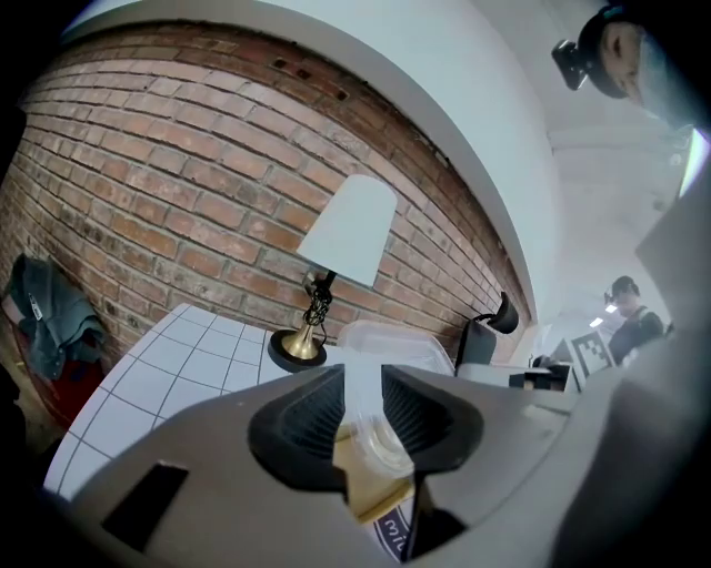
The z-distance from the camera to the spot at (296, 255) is 37.8 cm.
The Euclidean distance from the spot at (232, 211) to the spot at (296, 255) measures 17.4 cm.
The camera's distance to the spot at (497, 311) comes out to 96.0 cm.
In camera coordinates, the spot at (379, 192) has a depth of 26.1 cm.
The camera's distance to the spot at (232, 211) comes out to 29.5 cm.
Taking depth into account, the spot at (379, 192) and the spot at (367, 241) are 8.8 cm apart.
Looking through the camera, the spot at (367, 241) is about 26.8 cm away.
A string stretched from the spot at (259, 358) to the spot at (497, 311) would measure 134.5 cm.
